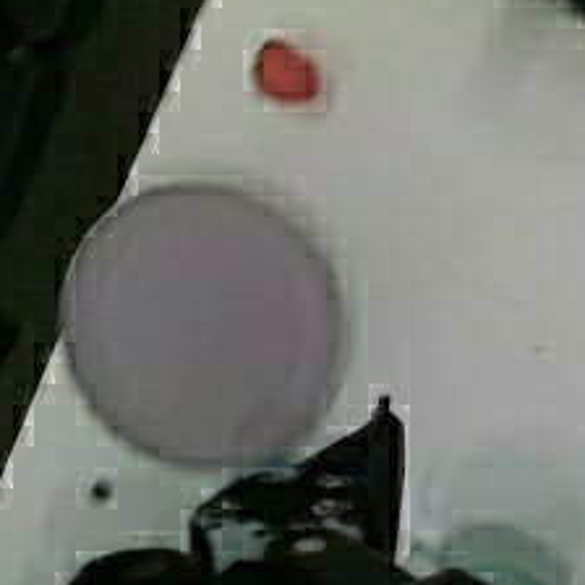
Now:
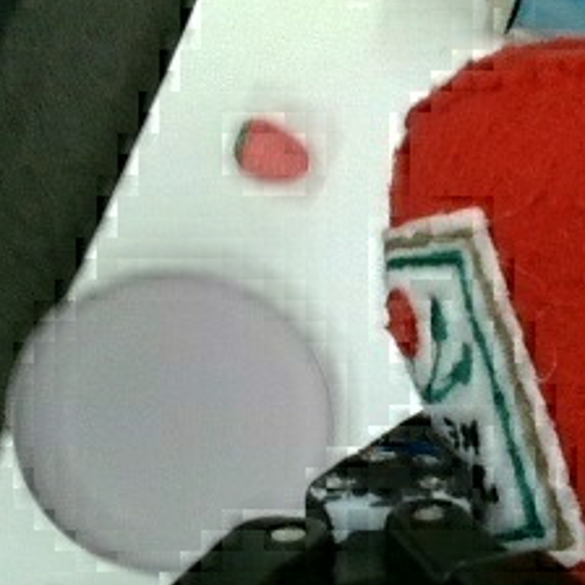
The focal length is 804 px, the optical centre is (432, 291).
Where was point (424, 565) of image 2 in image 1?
on the gripper
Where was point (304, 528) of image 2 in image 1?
on the gripper
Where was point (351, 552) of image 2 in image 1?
on the gripper
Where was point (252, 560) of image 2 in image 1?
on the gripper
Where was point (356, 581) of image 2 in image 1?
on the gripper
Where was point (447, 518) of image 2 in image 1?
on the gripper
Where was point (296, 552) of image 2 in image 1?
on the gripper
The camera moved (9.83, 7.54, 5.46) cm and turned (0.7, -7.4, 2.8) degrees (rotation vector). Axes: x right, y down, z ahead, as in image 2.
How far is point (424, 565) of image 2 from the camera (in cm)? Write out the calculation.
Same point in image 1: it moves with the camera, so can't triangulate
Depth by eye ≈ 9.7 cm
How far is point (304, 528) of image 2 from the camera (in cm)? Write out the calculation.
Same point in image 1: it moves with the camera, so can't triangulate
Depth by eye ≈ 10.4 cm
